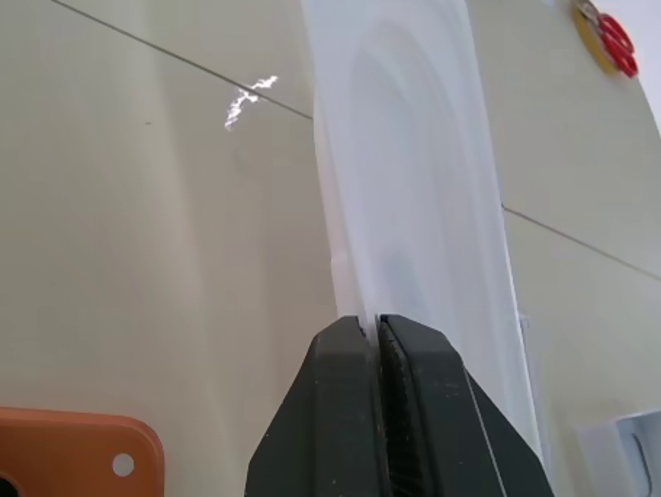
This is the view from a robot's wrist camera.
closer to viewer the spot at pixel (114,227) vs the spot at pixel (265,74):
The spot at pixel (114,227)
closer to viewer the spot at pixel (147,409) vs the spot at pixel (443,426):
The spot at pixel (443,426)
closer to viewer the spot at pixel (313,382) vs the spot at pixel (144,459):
The spot at pixel (313,382)
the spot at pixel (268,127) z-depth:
9.7 in
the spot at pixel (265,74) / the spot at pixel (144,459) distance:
6.9 in
